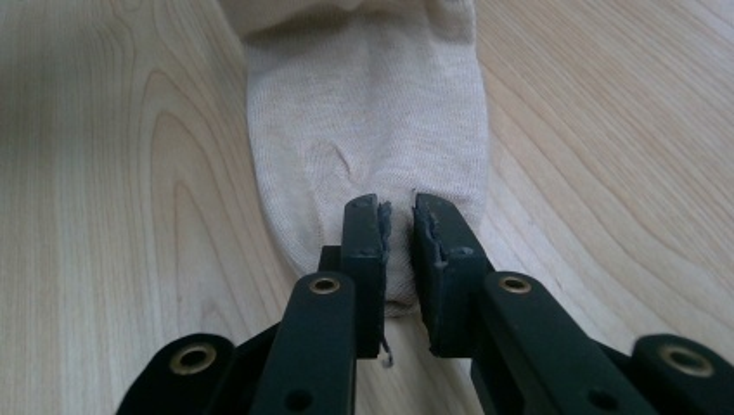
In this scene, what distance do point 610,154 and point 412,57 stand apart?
0.241 feet

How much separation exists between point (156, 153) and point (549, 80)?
0.494 feet

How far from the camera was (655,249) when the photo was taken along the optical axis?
10.4 centimetres

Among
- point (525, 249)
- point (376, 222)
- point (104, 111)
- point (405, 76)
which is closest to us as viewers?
point (376, 222)

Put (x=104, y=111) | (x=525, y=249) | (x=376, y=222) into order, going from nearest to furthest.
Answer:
(x=376, y=222)
(x=525, y=249)
(x=104, y=111)

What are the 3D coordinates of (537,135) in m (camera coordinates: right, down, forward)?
(0.058, -0.025, 0.127)

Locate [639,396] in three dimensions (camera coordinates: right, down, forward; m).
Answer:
(0.034, 0.023, 0.046)

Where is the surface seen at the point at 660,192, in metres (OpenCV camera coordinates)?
(0.089, -0.005, 0.112)

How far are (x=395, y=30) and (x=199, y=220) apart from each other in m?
0.102

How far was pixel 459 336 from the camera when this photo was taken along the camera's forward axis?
7.6cm

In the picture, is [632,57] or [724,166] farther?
[632,57]

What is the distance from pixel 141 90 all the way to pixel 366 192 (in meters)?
0.123

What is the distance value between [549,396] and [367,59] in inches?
4.90

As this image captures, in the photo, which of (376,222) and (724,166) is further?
(724,166)

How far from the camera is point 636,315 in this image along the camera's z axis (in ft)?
0.319

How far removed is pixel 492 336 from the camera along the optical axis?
0.223 ft

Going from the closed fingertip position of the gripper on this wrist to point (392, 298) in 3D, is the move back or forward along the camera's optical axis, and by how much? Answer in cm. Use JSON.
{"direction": "back", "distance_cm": 2.3}

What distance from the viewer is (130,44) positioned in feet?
0.588

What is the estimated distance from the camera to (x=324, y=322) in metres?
0.060

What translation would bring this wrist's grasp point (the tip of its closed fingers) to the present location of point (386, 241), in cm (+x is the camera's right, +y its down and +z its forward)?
(-0.4, 0.0, -2.2)

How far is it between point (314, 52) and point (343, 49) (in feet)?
0.040

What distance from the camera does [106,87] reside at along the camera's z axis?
166 mm

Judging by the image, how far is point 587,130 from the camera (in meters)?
0.125

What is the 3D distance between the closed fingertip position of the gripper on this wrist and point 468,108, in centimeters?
4.6

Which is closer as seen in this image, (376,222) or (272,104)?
(376,222)

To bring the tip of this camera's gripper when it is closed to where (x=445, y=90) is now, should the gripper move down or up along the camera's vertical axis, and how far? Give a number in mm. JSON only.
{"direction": "up", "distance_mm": 47}

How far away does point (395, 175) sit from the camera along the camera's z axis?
10.3cm
